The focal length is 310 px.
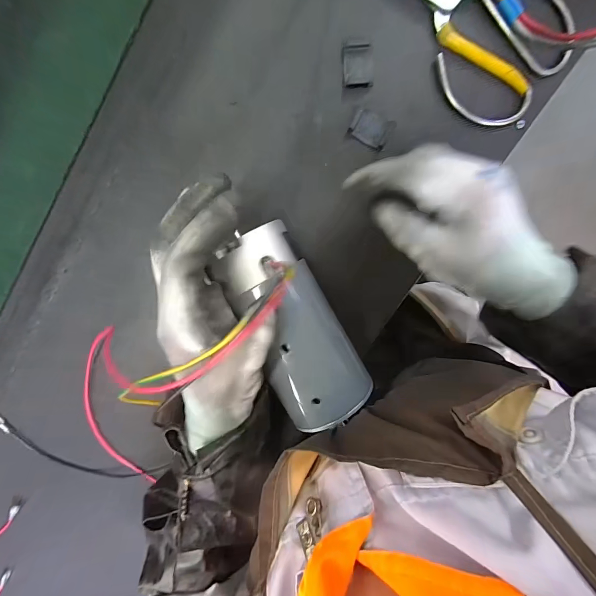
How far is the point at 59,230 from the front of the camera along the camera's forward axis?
0.316 meters

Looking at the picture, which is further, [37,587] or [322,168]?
[37,587]

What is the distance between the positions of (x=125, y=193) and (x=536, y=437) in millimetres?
369

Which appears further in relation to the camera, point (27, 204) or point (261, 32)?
point (27, 204)

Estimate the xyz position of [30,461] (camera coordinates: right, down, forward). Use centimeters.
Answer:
(-37.2, 22.7, 43.6)

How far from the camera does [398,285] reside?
12.30 inches

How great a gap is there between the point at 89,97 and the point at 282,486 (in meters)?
0.373

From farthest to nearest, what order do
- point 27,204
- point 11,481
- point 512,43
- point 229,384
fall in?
point 11,481 → point 27,204 → point 512,43 → point 229,384

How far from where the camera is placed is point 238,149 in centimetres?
28.9

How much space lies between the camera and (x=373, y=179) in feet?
0.692

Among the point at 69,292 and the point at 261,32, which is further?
the point at 69,292

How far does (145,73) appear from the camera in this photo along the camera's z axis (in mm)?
287

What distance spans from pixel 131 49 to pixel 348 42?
0.196m

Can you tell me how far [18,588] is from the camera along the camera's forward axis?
43.6 cm

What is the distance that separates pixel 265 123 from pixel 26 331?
326 millimetres

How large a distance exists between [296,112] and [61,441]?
0.428 metres

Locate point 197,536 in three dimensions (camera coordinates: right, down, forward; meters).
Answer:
(-0.076, 0.180, 0.237)

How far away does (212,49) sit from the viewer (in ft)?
0.927

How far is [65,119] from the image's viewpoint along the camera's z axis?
11.67 inches

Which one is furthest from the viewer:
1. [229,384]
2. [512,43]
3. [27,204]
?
[27,204]

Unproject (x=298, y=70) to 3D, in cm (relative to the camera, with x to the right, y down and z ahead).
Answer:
(0.1, -20.4, 28.1)

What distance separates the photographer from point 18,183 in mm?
307

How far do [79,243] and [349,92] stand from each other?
0.983ft
